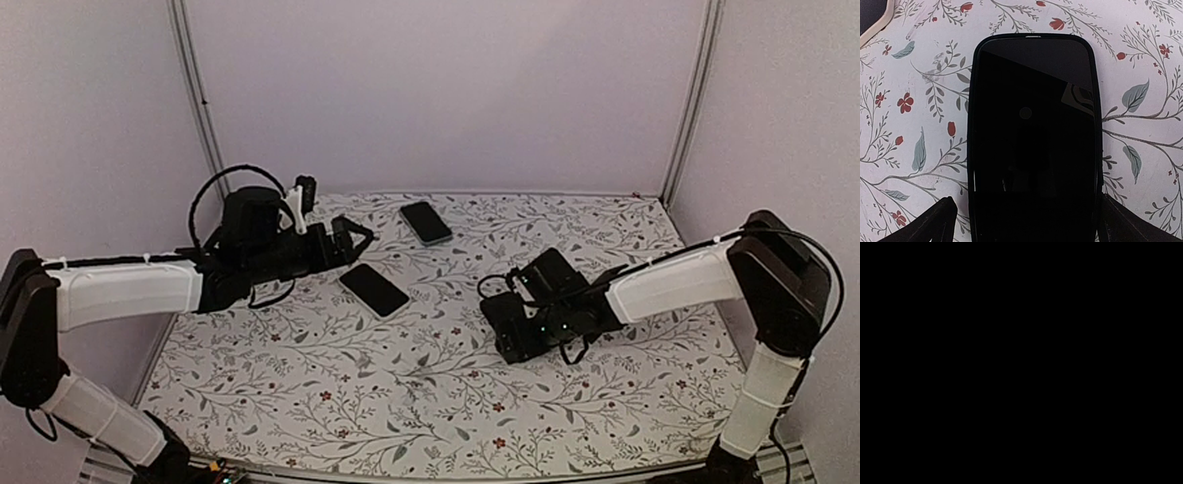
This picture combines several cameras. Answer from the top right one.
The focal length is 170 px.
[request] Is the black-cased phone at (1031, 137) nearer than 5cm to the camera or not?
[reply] no
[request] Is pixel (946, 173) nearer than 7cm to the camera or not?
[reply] no
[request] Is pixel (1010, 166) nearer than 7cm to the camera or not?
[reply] no
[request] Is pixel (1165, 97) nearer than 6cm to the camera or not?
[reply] no
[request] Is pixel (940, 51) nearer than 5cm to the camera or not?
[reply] no
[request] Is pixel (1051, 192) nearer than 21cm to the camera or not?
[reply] yes
